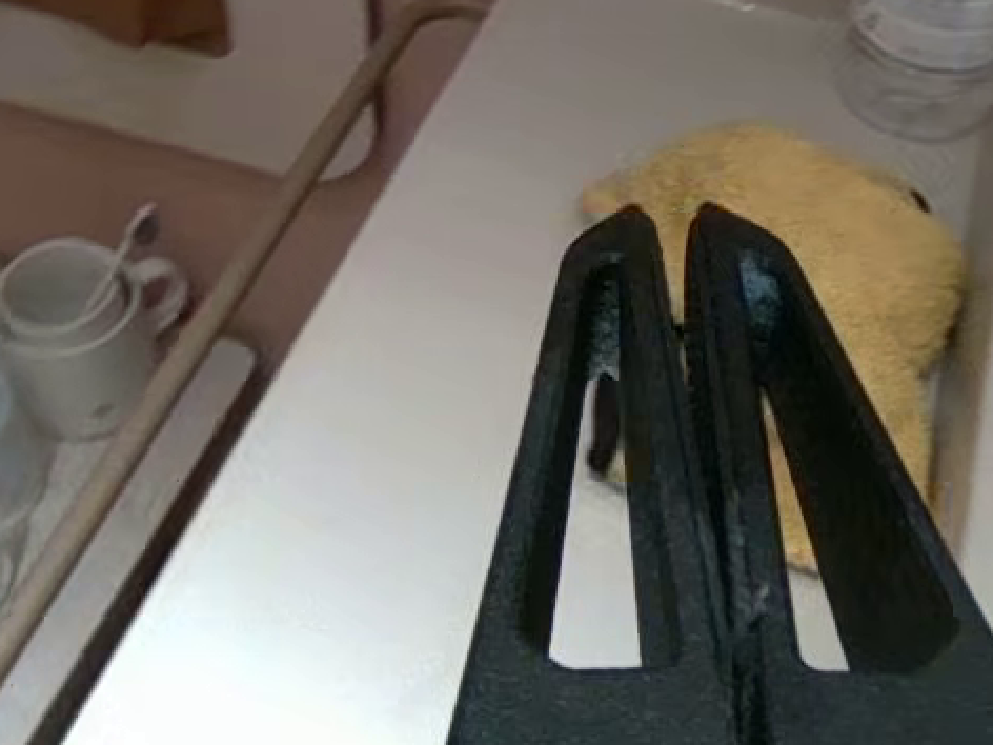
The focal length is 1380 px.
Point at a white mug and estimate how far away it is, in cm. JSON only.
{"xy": [87, 310], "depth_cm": 91.9}
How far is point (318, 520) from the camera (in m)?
0.427
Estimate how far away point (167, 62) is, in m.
0.786
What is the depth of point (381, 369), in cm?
46.9
